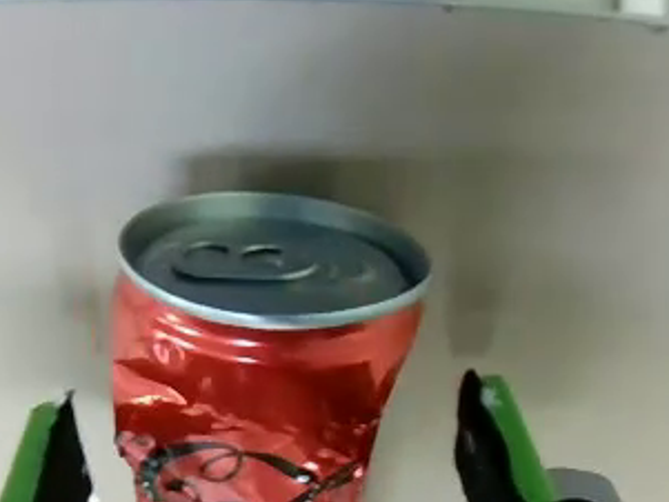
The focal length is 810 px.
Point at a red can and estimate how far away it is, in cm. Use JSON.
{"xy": [265, 307], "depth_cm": 11.5}
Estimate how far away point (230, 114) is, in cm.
15.3
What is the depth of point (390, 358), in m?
0.121
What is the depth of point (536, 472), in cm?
11.5
